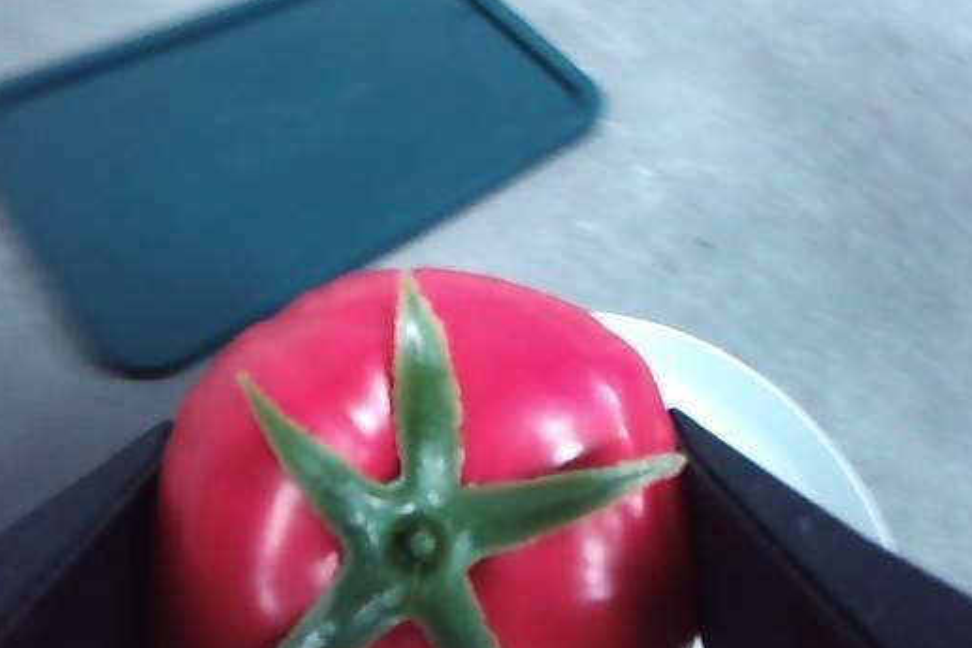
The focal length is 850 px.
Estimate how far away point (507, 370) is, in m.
0.099
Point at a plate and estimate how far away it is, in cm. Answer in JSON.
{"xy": [705, 383], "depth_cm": 33.0}
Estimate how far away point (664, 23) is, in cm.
48.9
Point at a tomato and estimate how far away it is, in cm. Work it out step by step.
Location: (584, 592)
Edge pixels: (161, 477), (669, 477)
Size in the image = 669 − 161 = 508 px
Actual size ≈ 5.9 cm
Distance = focal length × actual size / size in the image = 850 × 5.9 / 508 = 9.9 cm
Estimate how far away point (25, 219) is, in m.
0.332
